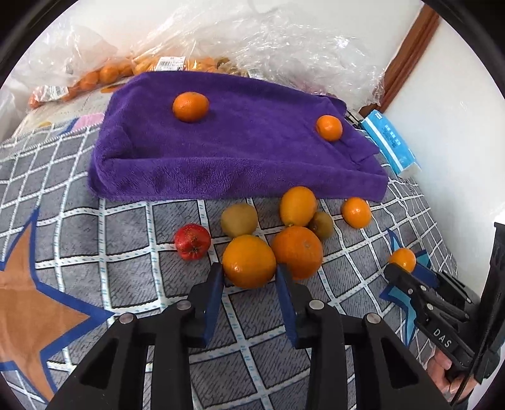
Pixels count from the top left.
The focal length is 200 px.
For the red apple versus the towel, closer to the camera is the red apple.
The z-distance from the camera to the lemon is 5.9 in.
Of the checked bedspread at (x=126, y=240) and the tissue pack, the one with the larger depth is the tissue pack.
